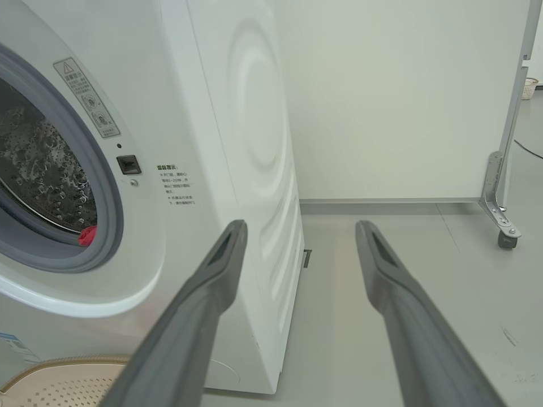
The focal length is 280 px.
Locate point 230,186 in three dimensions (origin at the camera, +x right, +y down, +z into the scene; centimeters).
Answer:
(-5.2, -2.1, 34.9)

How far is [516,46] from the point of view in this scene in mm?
686

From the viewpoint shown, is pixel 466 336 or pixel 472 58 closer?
pixel 466 336

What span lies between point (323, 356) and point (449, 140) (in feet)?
2.388

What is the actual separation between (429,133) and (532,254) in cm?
46.4

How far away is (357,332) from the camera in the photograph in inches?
24.61

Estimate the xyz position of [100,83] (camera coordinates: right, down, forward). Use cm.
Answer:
(-15.9, -11.1, 27.1)

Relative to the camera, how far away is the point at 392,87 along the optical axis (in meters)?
0.799

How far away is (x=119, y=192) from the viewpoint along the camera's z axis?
0.351 metres

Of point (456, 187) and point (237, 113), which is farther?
point (456, 187)

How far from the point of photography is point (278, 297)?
55.2cm

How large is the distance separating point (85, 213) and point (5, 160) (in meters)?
0.156

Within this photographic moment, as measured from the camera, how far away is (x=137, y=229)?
14.74 inches

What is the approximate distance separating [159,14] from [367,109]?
0.725 m

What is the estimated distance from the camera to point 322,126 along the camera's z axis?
0.894m

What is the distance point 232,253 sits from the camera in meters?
0.093

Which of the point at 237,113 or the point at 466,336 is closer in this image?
the point at 237,113
